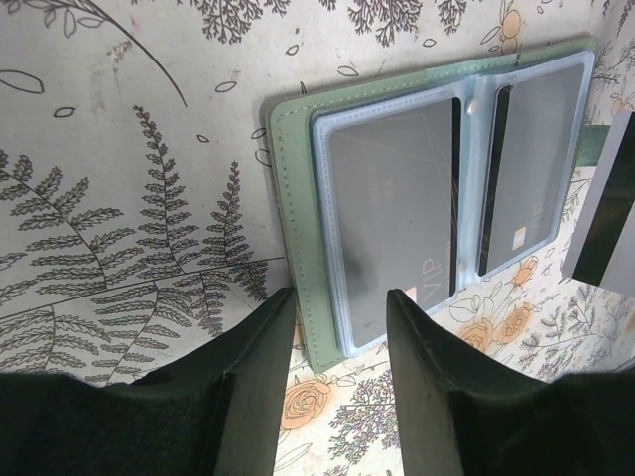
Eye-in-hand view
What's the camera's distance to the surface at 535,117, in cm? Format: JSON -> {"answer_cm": 16.5}
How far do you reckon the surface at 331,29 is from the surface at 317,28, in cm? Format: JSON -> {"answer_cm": 0.5}
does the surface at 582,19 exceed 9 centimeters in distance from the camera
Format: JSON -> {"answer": true}
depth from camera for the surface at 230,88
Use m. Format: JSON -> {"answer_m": 0.114}
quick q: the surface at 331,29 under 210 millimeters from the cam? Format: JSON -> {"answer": true}
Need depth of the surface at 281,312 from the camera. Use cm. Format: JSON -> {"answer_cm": 12.1}
